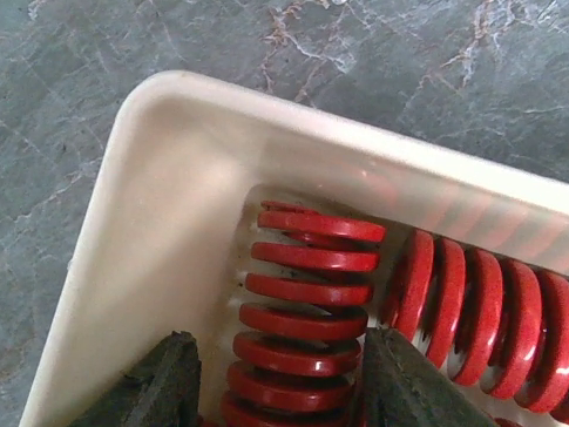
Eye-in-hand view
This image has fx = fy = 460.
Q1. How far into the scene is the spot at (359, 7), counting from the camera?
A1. roughly 12.8 cm

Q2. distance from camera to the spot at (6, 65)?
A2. roughly 14.6 cm

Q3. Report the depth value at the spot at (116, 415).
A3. roughly 6.3 cm

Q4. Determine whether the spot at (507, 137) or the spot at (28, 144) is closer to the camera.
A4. the spot at (507, 137)

